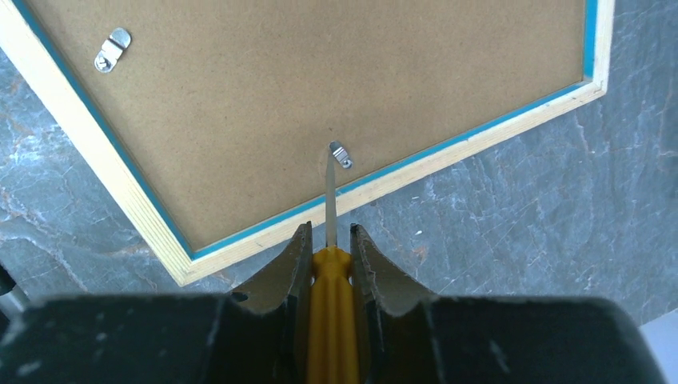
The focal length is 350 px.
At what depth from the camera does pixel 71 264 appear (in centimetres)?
21.4

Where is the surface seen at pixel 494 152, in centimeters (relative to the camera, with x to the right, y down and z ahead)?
(12.7, -3.3, 27.8)

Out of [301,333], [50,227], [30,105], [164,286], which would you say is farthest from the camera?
[164,286]

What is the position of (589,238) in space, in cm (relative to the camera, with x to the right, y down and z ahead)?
(26.7, 4.8, 36.2)

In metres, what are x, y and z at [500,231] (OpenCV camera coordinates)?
(0.151, 0.035, 0.317)

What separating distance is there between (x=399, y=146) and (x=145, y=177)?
0.529 feet

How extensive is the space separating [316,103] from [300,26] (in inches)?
1.72

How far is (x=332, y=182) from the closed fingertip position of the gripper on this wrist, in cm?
5.0

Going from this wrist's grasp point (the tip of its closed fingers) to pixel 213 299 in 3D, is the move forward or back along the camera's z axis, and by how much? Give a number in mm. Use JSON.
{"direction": "back", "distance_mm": 116}

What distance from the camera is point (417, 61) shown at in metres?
0.219

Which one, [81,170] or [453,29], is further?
[453,29]

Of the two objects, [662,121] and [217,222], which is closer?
[217,222]

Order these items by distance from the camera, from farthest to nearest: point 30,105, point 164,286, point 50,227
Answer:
point 164,286
point 50,227
point 30,105

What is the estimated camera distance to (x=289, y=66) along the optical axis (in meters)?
0.198

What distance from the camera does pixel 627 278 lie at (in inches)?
16.40

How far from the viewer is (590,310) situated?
0.033 metres

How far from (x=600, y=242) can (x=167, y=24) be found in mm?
441

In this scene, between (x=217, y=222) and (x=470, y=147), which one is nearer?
(x=217, y=222)

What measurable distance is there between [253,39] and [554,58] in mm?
214

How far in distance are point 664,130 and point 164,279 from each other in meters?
0.458

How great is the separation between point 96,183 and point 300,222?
0.402ft

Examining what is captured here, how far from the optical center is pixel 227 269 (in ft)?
0.815

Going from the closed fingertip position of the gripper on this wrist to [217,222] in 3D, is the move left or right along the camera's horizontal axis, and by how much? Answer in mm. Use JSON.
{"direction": "left", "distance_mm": 76}

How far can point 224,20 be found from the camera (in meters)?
0.181

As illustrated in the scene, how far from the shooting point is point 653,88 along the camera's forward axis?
0.302 meters

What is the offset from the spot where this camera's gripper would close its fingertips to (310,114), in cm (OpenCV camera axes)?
(-1.5, -6.5, 6.4)

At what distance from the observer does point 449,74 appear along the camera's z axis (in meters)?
0.230
